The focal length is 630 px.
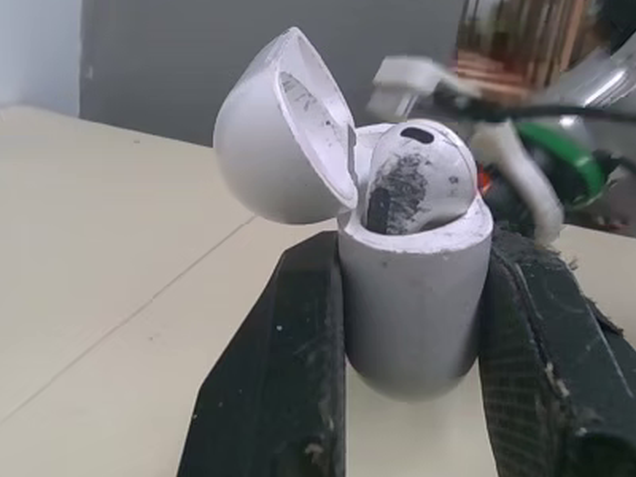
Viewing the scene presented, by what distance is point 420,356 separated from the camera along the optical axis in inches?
3.16

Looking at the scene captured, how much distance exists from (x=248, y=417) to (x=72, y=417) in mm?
260

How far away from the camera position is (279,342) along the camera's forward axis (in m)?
0.068

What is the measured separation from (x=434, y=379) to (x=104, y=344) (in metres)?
0.296

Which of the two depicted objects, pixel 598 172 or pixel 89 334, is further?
pixel 89 334

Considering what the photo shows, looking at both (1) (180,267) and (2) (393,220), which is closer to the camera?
(2) (393,220)

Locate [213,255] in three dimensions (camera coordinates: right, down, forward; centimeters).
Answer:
(-7.5, 1.2, 46.0)

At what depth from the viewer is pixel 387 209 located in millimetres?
77

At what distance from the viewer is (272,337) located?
0.226ft

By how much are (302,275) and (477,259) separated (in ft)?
0.071

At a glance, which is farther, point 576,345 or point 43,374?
point 43,374

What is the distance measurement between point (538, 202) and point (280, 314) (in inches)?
8.75

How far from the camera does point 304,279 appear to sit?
3.09 inches

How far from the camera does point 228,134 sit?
0.075m

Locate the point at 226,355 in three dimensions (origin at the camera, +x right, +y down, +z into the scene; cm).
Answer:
(-1.0, 1.2, 6.8)

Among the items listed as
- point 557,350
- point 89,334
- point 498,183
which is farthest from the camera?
point 89,334

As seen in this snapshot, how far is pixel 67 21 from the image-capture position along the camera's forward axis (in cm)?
80.8

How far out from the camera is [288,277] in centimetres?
7.9

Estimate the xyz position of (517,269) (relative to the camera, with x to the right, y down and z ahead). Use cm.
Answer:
(2.4, 0.4, 7.6)

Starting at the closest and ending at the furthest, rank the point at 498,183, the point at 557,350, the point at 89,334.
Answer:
the point at 557,350 → the point at 498,183 → the point at 89,334

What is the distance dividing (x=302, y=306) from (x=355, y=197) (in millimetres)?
16

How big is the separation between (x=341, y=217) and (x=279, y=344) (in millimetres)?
21

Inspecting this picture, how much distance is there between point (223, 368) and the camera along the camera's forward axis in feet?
0.221
